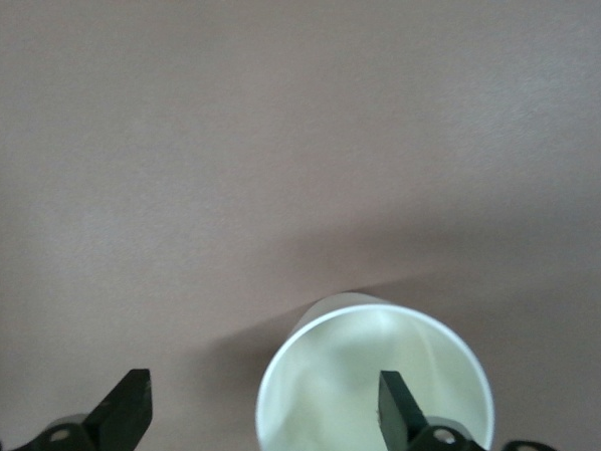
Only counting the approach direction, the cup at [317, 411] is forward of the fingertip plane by 2.6cm.
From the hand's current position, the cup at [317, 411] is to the right.
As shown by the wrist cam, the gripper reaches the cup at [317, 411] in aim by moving down.
